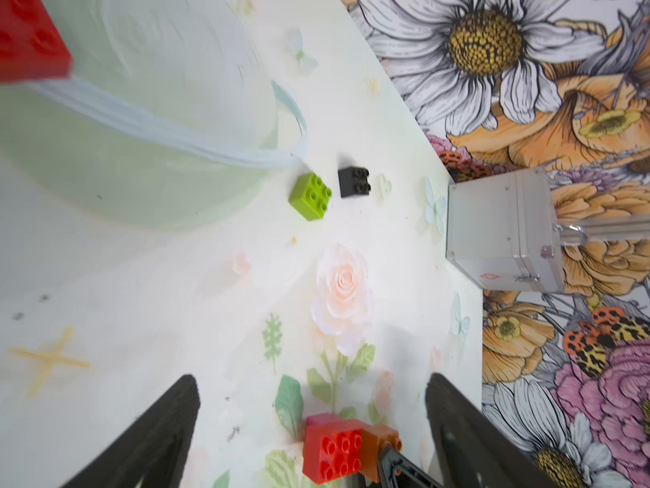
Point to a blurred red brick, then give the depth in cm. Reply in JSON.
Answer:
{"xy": [11, 38], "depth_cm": 11.8}

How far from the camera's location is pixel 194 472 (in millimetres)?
185

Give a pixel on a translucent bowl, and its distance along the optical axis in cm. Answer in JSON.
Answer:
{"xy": [186, 140], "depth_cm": 19.3}

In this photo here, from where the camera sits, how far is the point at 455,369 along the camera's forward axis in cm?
55.8

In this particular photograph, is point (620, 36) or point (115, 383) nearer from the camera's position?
point (115, 383)

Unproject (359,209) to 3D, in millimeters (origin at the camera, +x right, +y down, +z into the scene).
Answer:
(43, -42, 349)

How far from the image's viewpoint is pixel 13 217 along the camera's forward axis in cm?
12.8

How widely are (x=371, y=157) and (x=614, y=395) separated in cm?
69.9

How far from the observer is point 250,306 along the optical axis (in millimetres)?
224

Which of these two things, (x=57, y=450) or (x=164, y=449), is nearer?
(x=164, y=449)

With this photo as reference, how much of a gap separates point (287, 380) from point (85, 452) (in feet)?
0.460

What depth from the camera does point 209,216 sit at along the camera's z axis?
0.664ft

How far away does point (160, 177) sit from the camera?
0.586 feet

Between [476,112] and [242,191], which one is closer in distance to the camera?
[242,191]

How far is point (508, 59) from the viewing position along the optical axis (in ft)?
1.277

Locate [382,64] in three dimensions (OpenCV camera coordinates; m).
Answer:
(0.089, -0.262, 0.422)

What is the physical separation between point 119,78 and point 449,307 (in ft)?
1.920

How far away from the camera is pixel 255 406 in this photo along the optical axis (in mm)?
222

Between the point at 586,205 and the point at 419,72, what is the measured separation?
0.532 meters
